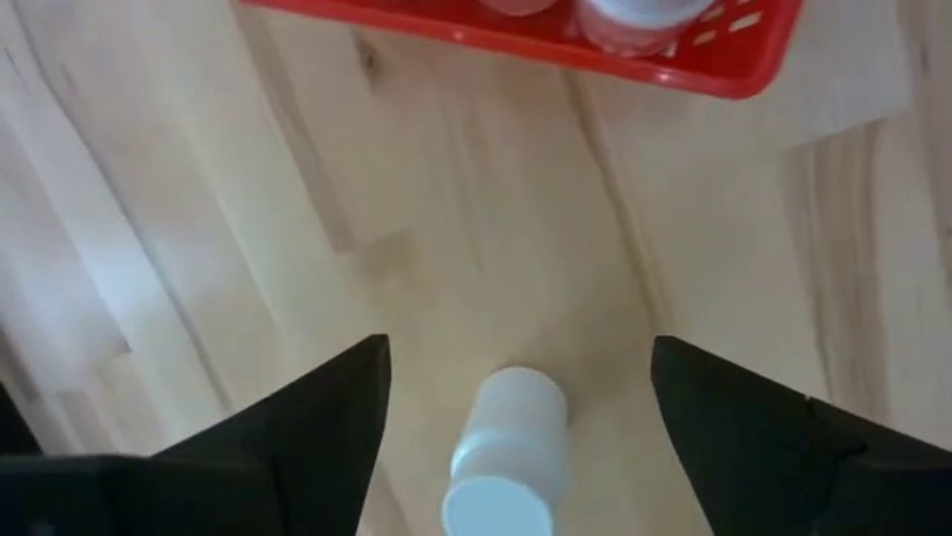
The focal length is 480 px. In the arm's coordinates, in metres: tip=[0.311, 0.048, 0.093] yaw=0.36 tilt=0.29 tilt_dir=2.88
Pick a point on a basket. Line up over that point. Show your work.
Basket: at (722, 61)
Spot straight below the gripper: (558, 281)
Gap right in the picture ≈ 0.045 m
Gap up in the picture ≈ 0.069 m
Picture right, in the arm's axes = (cos(yaw), sin(yaw)) = (cos(0.36), sin(0.36)) = (0.936, 0.352)
Picture up, in the arm's axes = (-sin(yaw), cos(yaw)) = (-0.352, 0.936)
Move = gap right · picture right + gap up · picture up = 0.045 · (0.936, 0.352) + 0.069 · (-0.352, 0.936) = (0.018, 0.080) m
New position = tip + move = (0.311, 0.048) + (0.018, 0.080) = (0.329, 0.128) m
Distance to move = √(0.018² + 0.080²) = 0.082 m
Lined up to begin with (within 0.02 m)? 0.082 ≥ 0.02, so no
